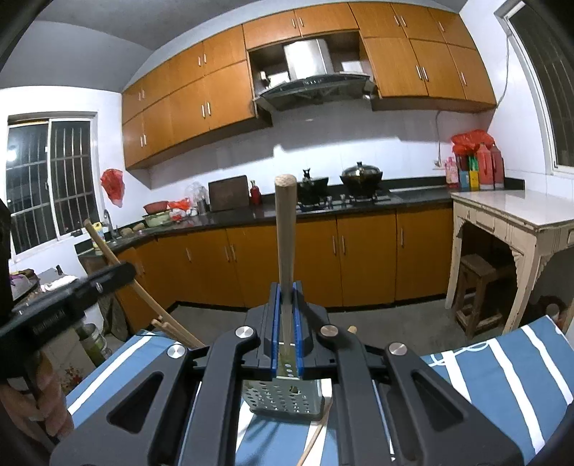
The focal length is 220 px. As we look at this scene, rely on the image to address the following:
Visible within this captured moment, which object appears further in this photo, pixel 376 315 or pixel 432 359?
pixel 376 315

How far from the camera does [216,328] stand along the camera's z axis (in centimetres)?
153.8

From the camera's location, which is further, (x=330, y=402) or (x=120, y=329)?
(x=120, y=329)

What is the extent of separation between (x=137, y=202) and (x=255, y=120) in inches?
65.78

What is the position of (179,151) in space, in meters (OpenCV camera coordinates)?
(-1.087, -0.824, 1.949)

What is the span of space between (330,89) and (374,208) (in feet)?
3.059

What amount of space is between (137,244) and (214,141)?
118.2 centimetres

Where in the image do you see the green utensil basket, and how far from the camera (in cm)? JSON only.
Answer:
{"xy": [283, 395], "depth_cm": 25.4}

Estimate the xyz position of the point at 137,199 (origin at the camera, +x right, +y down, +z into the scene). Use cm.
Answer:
(-172.5, -38.0, 211.8)

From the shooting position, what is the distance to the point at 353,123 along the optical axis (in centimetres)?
164.5

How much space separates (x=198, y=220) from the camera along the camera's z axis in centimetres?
180.0

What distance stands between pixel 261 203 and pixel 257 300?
868mm

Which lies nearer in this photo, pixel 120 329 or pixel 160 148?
pixel 120 329

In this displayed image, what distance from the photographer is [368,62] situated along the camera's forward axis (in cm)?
119.7

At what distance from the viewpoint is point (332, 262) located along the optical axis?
1419 mm

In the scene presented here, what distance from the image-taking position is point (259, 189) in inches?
77.64

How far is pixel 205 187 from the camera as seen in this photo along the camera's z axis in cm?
212.1

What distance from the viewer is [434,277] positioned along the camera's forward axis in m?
1.271
